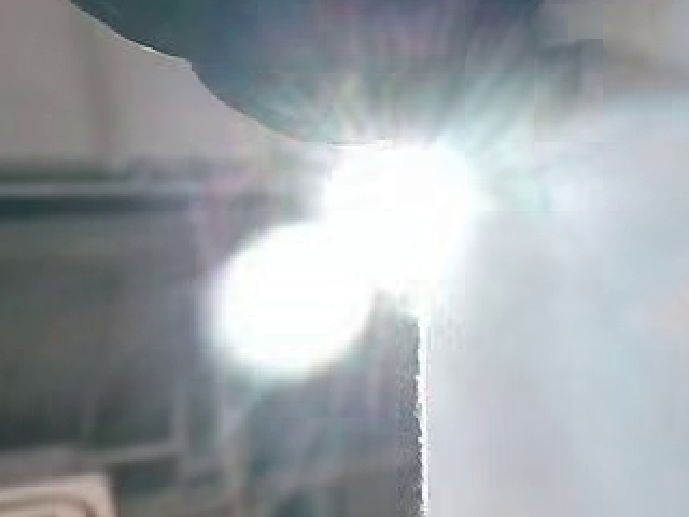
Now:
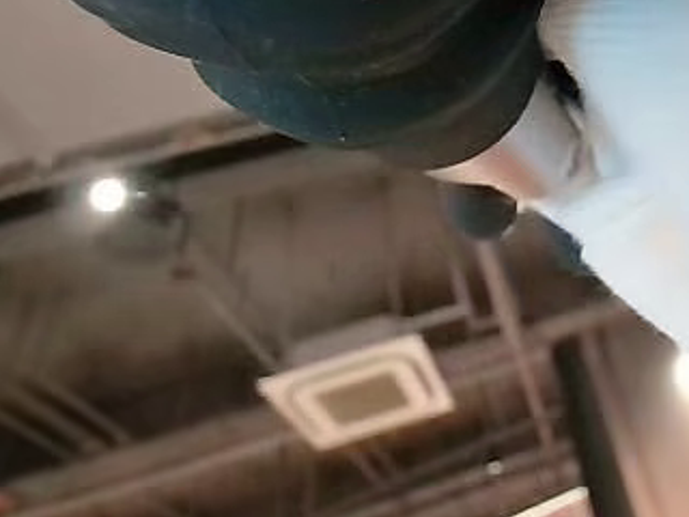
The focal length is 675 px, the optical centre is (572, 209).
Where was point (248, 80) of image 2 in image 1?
on the gripper
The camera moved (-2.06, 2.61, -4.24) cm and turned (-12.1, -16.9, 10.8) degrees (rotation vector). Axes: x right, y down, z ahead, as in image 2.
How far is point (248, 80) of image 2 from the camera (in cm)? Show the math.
In image 1: it moves with the camera, so can't triangulate
Estimated depth ≈ 7.6 cm
